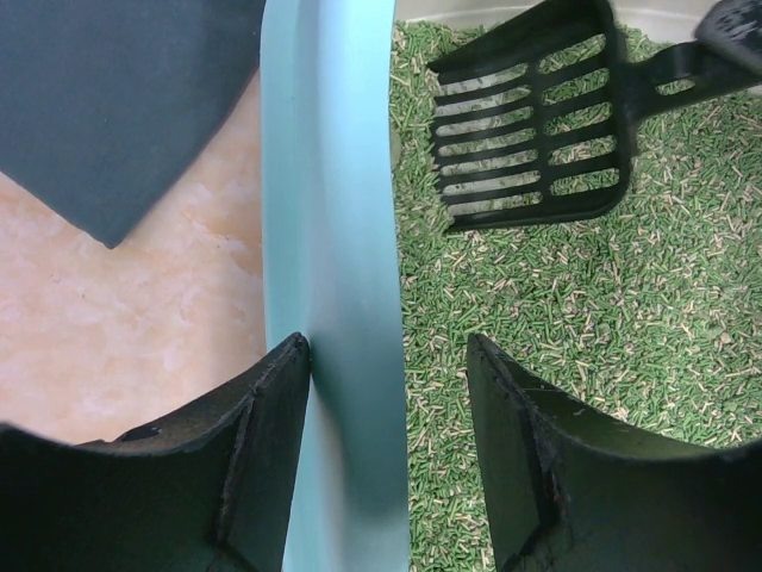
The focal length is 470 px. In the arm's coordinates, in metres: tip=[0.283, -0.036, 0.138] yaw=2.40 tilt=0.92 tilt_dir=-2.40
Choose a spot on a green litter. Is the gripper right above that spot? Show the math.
Green litter: at (631, 306)
Spot straight below the gripper: (389, 346)
Gap right in the image: about 0.145 m
Gap up in the image: about 0.012 m
Image right, in the arm's axes = (cos(yaw), sin(yaw)) = (cos(2.40), sin(2.40)) = (-0.737, 0.675)
Image up, in the arm's axes = (-sin(yaw), cos(yaw)) = (-0.675, -0.737)
Move = gap right * image right + gap up * image up = 0.145 * (-0.737, 0.675) + 0.012 * (-0.675, -0.737) = (-0.115, 0.089) m
Target = tip + move = (0.283, -0.036) + (-0.115, 0.089) = (0.168, 0.053) m
Distance to move = sqrt((-0.115)^2 + 0.089^2) = 0.145 m
Lined up (within 0.02 m)? 0.145 >= 0.02, so no
